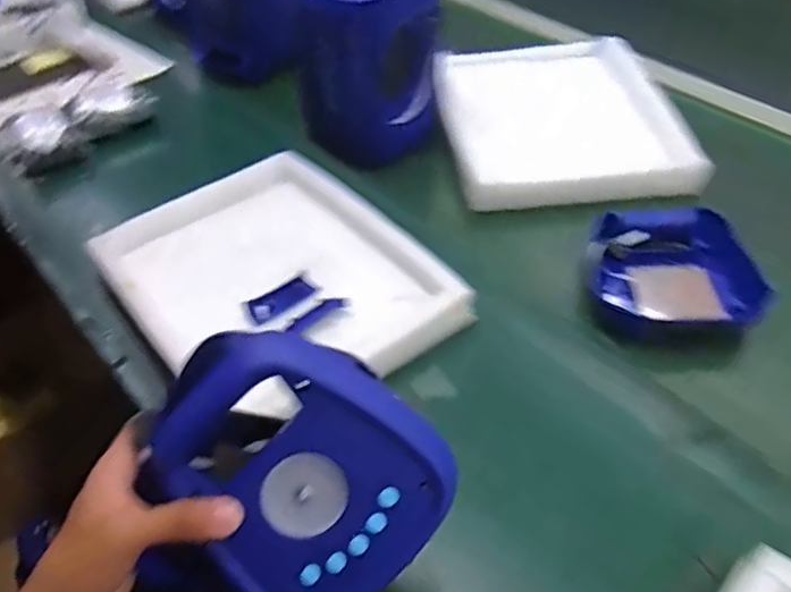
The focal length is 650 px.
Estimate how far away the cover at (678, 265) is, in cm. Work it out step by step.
Opposite edges: (585, 285), (770, 285)
Physical span ≈ 20.0 cm
Span in pixels = 770 − 585 = 185 px
Depth = focal length × physical span / span in pixels = 650 × 20.0 / 185 = 70.3 cm
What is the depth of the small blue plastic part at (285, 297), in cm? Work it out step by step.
Opposite edges: (248, 319), (315, 284)
Physical span ≈ 8.1 cm
Span in pixels = √((315 − 248)² + (319 − 284)²) = 76 px
Depth = focal length × physical span / span in pixels = 650 × 8.1 / 76 = 69.3 cm
